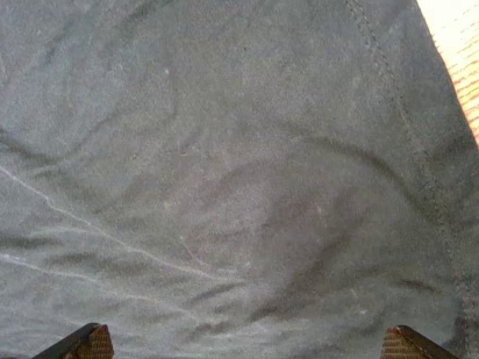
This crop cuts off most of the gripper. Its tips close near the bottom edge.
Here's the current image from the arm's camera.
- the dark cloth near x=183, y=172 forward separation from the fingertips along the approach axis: 10.5 cm
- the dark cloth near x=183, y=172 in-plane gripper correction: Left by 3.1 cm, up by 0.9 cm
